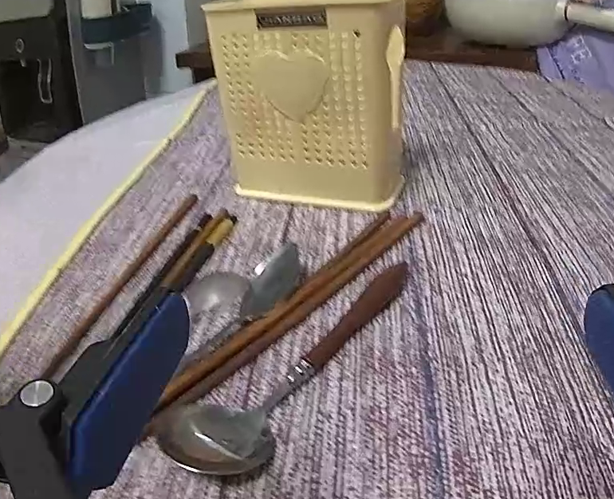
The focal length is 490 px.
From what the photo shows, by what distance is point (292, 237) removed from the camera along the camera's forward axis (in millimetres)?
342

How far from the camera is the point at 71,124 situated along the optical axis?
3.347 ft

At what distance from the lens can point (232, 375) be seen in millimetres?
239

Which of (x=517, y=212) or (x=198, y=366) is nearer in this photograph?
(x=198, y=366)

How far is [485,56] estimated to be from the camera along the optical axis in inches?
31.66

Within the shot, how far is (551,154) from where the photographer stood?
40.9 cm

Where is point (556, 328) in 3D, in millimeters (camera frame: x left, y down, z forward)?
(-127, 47, 232)

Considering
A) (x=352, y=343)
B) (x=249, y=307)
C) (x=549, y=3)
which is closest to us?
(x=352, y=343)

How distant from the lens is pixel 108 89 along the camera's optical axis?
107.8 cm

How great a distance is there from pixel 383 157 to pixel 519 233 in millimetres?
110

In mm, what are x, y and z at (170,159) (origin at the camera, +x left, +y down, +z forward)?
(141, -87, 482)

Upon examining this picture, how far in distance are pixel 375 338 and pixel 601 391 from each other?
0.380ft

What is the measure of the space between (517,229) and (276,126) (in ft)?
0.621

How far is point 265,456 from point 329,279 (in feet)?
0.411

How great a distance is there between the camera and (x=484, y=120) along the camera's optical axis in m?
0.497

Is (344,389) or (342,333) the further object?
(342,333)

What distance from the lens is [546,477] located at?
163 mm

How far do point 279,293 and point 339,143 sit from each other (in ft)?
0.412

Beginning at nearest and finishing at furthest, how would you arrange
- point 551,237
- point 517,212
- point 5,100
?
1. point 551,237
2. point 517,212
3. point 5,100

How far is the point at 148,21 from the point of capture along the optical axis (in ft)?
3.424

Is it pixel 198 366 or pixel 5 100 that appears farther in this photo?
pixel 5 100

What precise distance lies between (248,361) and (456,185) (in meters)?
0.229

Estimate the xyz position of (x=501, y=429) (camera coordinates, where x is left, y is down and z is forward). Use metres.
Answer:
(-0.079, 0.081, 0.189)
